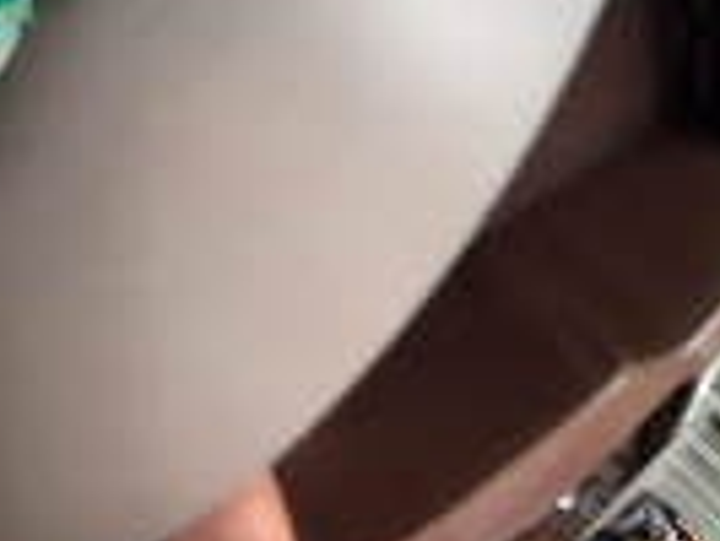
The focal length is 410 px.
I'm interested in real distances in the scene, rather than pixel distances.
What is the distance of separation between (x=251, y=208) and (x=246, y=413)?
0.339ft

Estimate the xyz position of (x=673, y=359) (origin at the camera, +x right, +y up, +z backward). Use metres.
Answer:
(0.508, -0.150, -0.535)

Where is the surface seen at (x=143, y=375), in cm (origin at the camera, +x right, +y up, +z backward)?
(-8.7, -4.1, -15.3)

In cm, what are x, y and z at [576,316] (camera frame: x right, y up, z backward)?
(37.8, -8.2, -65.1)

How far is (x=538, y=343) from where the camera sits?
651 mm

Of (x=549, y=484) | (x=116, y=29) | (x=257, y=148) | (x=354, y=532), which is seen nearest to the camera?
(x=116, y=29)

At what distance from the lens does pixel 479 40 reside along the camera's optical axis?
13.1cm

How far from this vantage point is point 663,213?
70.4cm

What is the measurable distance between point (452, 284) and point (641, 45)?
2.416 feet

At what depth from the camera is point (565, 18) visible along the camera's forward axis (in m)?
0.137

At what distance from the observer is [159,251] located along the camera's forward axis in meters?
0.131

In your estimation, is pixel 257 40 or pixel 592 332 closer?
pixel 257 40

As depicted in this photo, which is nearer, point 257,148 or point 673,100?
point 257,148

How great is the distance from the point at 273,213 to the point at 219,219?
1.8 cm

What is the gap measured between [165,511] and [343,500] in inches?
18.75

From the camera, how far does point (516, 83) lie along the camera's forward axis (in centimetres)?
14.7

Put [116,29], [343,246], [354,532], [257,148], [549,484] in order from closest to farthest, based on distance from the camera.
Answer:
[116,29], [257,148], [343,246], [354,532], [549,484]

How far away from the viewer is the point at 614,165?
0.861 meters

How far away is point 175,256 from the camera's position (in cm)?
13.4

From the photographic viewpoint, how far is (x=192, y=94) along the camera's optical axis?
0.109 metres

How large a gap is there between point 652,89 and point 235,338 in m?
1.141

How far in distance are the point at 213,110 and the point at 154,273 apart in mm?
57

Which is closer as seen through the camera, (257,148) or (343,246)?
(257,148)
